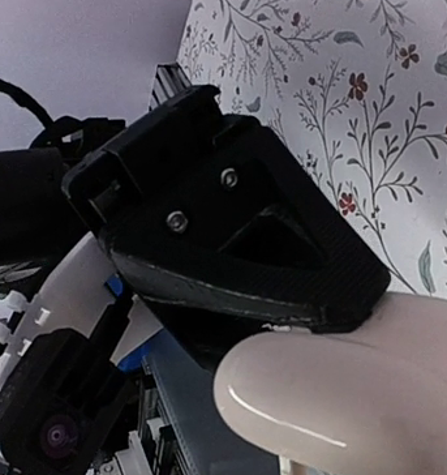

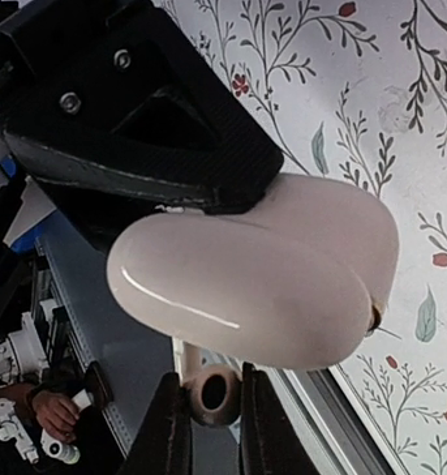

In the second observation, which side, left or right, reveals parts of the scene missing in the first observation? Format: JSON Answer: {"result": "right"}
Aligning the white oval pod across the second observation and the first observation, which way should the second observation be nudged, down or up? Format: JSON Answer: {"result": "down"}
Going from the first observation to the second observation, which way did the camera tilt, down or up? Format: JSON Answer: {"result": "down"}
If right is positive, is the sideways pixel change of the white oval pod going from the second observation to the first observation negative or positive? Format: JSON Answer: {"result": "positive"}
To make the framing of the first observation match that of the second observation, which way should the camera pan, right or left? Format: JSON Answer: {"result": "right"}
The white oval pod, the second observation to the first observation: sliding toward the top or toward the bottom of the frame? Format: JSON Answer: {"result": "toward the bottom"}
